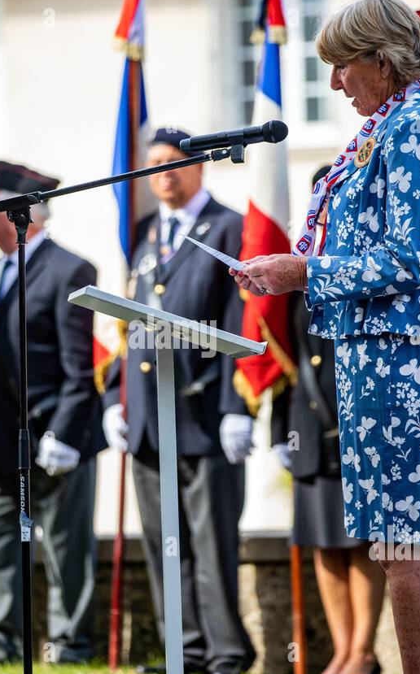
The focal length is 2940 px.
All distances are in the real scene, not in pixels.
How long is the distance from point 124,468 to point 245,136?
6846mm

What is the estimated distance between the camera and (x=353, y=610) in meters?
12.5

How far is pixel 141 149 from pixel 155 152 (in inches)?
41.5

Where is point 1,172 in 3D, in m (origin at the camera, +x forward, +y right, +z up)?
(14.15, -1.00, 0.79)

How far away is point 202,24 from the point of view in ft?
97.5

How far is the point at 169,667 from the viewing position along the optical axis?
306 inches

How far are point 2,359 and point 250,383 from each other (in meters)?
1.74

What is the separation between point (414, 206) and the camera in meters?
7.60

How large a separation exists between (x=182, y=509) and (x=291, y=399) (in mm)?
715

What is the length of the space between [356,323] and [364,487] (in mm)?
444

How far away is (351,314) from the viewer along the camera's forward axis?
791 centimetres

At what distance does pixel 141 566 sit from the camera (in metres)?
14.1

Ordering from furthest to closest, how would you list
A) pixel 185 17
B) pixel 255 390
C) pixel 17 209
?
1. pixel 185 17
2. pixel 255 390
3. pixel 17 209

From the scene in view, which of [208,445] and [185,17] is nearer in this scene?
[208,445]

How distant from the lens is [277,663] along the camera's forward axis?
13.6 m

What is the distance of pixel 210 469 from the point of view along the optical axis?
12.8 meters

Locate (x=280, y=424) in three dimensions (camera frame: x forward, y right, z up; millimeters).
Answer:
(12907, 309, -386)

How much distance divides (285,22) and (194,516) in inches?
97.0

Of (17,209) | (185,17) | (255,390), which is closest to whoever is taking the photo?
(17,209)

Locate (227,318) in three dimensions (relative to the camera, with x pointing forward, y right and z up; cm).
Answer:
(1297, 8, 8)

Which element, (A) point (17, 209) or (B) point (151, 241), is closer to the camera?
(A) point (17, 209)

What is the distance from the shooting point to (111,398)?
1369 centimetres
